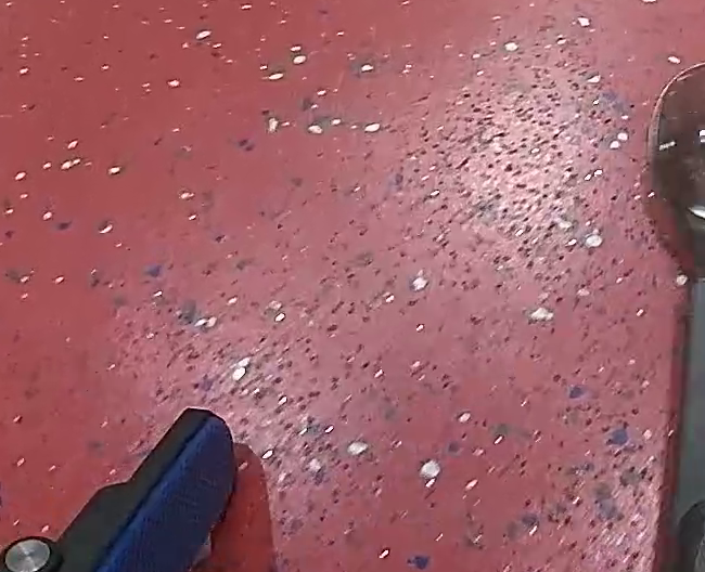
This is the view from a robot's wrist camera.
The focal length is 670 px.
Operator: What's the length of the vector from the counter @ column 270, row 9 to the point at column 520, row 87 in centimetres? Round it.
Robot: around 8 cm
Operator: Quick one: depth of the point at column 142, row 482 in centimetres? Round it.
Robot: around 10 cm
Operator: From the point at column 559, row 250, how far is the point at column 163, row 343 in centimetres? Round it.
Robot: around 9 cm
Operator: Need to know the nearer one: the point at column 592, row 540 or the counter @ column 270, row 9.
Robot: the point at column 592, row 540
Operator: closer to camera: the point at column 520, row 87 or the point at column 559, row 250?
Robot: the point at column 559, row 250
Operator: Which is more close to camera, the point at column 580, row 471 or the point at column 163, row 343?
Robot: the point at column 580, row 471
Operator: For the log: distance between the point at column 697, row 404 and the point at column 142, row 482 in centimetres? Round it.
Robot: around 9 cm
Operator: Estimate the camera's range to the point at column 697, row 404. (Unit: centimetres) Round it.
Robot: around 11 cm
